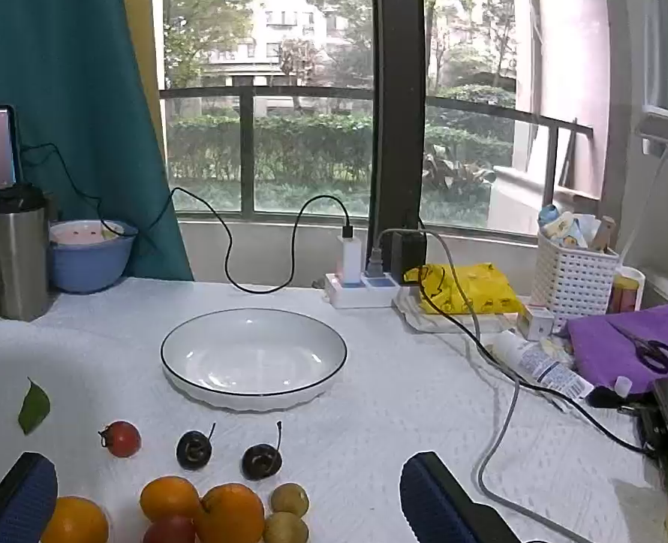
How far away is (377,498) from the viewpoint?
292mm

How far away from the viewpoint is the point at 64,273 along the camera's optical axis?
1.798ft

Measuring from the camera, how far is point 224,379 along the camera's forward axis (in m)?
0.41

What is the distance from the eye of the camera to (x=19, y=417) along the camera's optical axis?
31.4 centimetres

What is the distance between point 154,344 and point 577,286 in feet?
1.72

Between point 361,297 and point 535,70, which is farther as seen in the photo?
point 535,70

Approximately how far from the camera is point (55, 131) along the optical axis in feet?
2.08

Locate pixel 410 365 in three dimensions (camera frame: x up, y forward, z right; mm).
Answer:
(-95, 475, 82)

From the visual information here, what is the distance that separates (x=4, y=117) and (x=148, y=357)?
0.50 meters

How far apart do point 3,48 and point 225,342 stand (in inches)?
24.03

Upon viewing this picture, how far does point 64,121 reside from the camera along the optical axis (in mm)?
630

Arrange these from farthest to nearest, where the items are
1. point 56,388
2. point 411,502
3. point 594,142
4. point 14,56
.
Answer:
1. point 594,142
2. point 14,56
3. point 56,388
4. point 411,502

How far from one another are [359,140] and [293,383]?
5.829 feet

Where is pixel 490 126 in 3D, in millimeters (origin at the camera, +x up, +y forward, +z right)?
(749, 2228, 834)

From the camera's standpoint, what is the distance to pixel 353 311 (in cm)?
60.3

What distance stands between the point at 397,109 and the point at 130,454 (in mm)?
595

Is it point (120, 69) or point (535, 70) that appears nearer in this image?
point (120, 69)

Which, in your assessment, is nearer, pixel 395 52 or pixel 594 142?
pixel 395 52

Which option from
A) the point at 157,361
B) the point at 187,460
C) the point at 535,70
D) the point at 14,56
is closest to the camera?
the point at 187,460

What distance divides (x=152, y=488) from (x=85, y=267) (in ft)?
1.33

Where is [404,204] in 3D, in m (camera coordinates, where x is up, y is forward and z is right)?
(0.104, 0.713, 0.112)

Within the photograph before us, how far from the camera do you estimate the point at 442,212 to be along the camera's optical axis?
235.2 centimetres

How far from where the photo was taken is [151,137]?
1.872ft
